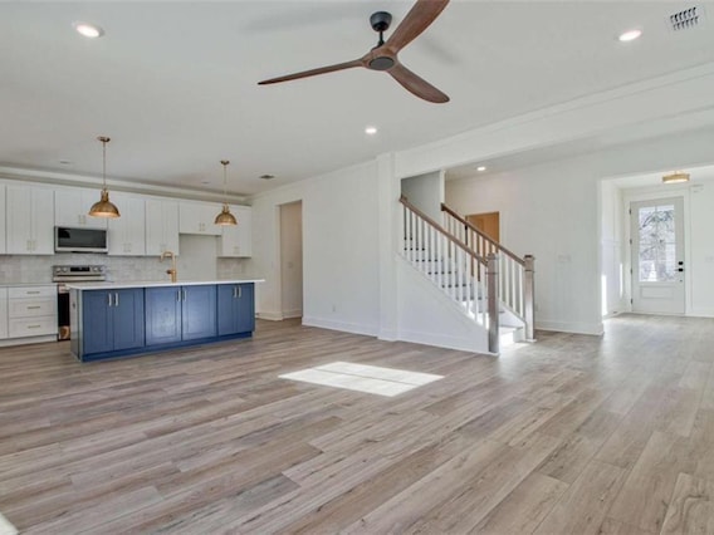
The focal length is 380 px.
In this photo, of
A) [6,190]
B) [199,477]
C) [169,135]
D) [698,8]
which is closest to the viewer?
[199,477]

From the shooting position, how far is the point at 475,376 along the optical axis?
3.83 meters

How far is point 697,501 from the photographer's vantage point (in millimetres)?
1837

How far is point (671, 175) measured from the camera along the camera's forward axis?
7219mm

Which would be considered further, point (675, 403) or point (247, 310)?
point (247, 310)

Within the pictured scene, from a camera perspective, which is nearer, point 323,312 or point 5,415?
point 5,415

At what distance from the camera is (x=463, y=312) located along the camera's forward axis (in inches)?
199

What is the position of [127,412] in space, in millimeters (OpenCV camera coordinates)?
(-1773, 1122, 2883)

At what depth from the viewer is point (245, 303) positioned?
5.87 meters

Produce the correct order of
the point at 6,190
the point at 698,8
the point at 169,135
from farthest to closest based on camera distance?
the point at 6,190
the point at 169,135
the point at 698,8

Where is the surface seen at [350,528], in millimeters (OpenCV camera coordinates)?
(-31, 1095, 1605)

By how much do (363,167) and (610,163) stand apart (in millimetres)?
3828

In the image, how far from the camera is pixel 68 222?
20.3 ft

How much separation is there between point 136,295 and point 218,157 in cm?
238

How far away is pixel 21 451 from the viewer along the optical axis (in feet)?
7.39

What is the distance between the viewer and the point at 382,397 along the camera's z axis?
322 centimetres

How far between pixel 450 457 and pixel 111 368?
12.5ft

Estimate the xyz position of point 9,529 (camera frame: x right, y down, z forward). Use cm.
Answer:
(-148, 111, 157)

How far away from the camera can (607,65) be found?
11.0ft

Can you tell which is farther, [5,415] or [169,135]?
[169,135]

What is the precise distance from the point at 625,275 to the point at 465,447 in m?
8.57

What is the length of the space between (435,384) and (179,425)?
2.17 meters

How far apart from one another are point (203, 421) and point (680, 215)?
985cm
